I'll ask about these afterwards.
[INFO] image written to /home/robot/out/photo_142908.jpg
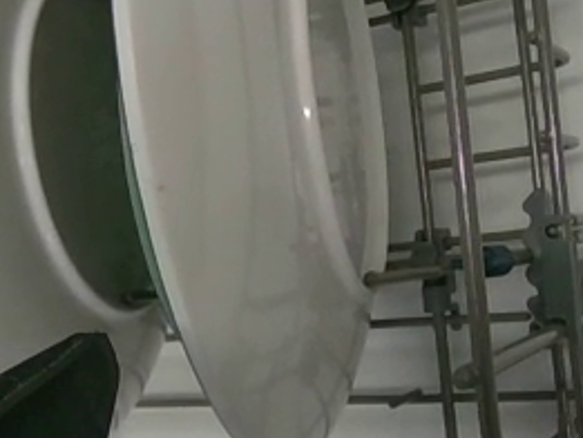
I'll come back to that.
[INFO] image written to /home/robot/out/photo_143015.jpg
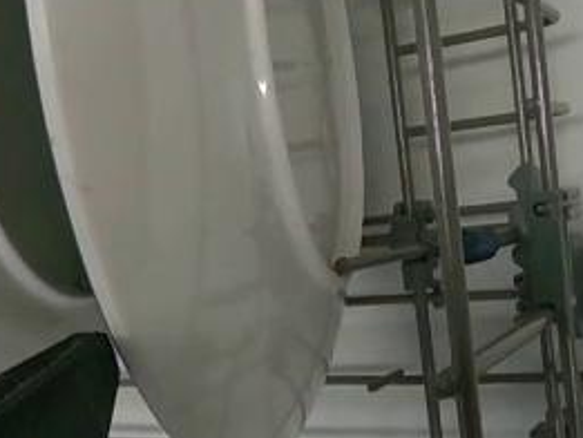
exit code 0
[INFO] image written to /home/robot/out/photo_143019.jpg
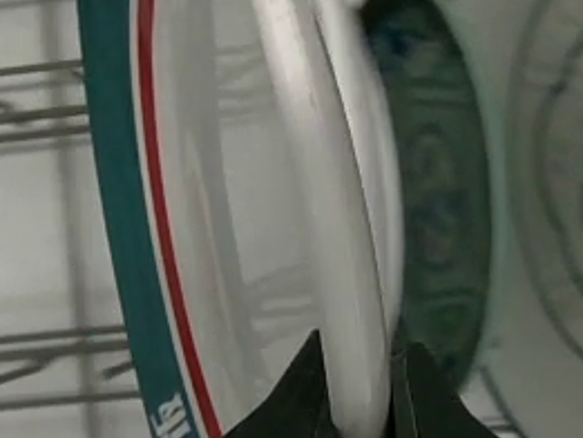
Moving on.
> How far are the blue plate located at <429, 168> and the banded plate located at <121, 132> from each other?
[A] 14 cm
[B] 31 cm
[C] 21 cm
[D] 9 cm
[D] 9 cm
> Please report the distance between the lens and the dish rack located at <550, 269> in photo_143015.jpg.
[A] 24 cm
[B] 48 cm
[A] 24 cm
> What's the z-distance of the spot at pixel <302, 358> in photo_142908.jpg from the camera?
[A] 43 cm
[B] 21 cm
[B] 21 cm
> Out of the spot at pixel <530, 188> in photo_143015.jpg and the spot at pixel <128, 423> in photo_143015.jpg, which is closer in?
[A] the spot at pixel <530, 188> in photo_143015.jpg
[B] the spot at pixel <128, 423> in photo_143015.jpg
[A] the spot at pixel <530, 188> in photo_143015.jpg
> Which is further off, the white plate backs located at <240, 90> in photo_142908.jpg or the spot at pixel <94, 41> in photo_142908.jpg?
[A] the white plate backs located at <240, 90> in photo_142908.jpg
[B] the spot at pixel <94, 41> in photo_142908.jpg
[B] the spot at pixel <94, 41> in photo_142908.jpg
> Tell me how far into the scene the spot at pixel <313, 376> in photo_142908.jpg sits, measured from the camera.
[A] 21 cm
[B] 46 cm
[A] 21 cm
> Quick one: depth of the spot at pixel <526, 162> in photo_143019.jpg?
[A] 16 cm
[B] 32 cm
[B] 32 cm
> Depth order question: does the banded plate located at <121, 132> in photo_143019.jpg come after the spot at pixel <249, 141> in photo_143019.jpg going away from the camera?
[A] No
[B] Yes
[B] Yes
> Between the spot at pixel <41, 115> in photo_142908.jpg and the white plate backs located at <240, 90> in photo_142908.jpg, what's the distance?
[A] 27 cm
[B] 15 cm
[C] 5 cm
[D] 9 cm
[D] 9 cm
